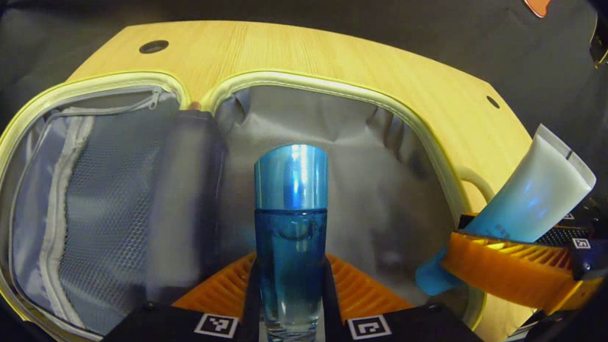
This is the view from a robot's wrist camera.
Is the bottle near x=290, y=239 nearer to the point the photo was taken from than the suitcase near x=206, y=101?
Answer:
yep
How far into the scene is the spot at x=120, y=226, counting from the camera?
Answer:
about 12.5 cm
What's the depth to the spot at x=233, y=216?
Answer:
about 18.8 cm
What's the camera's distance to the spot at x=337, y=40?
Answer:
about 45.3 cm
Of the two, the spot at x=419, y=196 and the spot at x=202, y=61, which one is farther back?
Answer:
the spot at x=202, y=61
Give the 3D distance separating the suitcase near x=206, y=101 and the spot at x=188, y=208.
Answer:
about 10.3 cm
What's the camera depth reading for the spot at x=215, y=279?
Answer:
about 10.2 cm
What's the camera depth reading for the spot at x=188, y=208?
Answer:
about 12.0 cm
